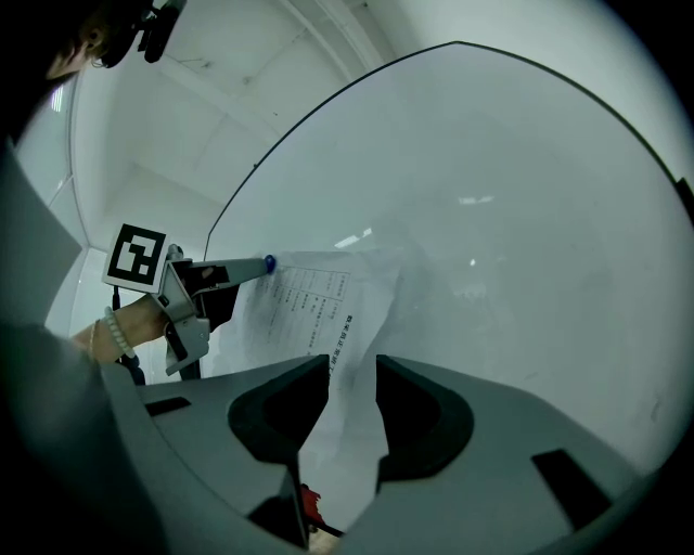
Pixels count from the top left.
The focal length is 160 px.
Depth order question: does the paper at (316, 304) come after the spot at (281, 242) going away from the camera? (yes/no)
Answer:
no
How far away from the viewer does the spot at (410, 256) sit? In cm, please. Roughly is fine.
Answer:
Looks like 12 cm.
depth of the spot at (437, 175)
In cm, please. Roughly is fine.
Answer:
12 cm from the camera.
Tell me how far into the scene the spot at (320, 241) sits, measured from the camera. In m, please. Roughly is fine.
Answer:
0.18 m.
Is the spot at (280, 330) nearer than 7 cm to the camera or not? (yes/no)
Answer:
no
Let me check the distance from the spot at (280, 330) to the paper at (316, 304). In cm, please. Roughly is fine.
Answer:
That's roughly 6 cm.
